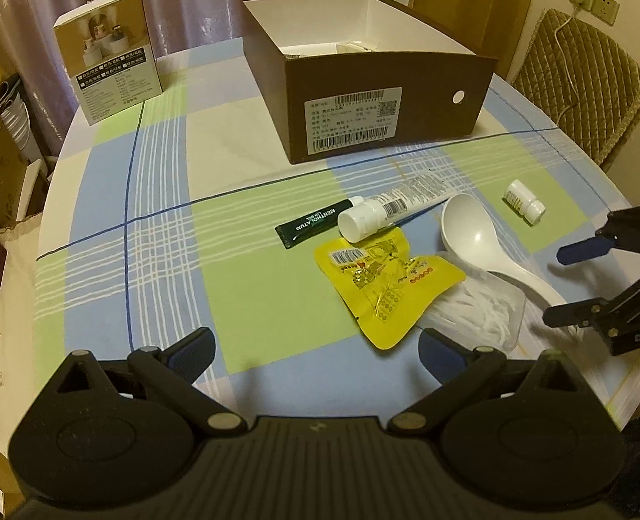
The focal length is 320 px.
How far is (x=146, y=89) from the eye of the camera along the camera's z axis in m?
0.372

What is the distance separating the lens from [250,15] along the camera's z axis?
11.96 inches

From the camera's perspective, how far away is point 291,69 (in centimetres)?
21.8

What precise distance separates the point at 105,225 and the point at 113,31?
0.275 m

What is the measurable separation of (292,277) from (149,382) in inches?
7.00

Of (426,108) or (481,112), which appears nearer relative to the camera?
(426,108)

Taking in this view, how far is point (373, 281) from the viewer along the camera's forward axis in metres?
0.219

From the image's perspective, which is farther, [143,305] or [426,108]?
[426,108]

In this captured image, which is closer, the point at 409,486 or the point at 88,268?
the point at 409,486

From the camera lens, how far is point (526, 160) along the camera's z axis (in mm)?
340

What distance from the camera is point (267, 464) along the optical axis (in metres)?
0.047

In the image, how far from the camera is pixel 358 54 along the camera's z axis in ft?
0.727

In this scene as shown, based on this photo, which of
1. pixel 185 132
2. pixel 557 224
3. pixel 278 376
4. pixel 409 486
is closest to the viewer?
pixel 409 486

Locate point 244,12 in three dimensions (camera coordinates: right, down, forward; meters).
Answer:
(-0.110, -0.361, 0.348)

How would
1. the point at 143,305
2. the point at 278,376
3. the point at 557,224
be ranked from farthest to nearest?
the point at 557,224 > the point at 143,305 > the point at 278,376

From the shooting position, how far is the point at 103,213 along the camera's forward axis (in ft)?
0.891

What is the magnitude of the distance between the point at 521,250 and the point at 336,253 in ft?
0.597

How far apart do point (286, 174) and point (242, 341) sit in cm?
17.0

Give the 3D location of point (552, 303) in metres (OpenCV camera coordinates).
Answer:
(0.196, 0.037, 0.212)

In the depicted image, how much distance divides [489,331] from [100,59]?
539 mm

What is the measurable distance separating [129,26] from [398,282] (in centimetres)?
45.4

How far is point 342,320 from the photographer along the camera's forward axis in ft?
0.738

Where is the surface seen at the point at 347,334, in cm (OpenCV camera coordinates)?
(1.9, 5.2, 21.9)
